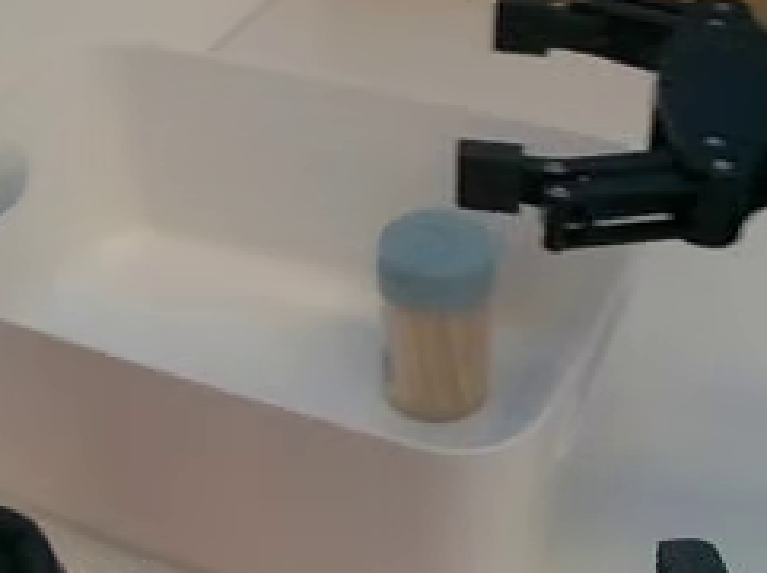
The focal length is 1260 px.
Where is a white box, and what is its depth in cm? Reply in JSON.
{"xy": [189, 396], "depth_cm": 41.1}
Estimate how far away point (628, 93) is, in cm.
77.3
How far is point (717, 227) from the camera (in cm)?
32.4
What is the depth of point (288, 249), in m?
0.623
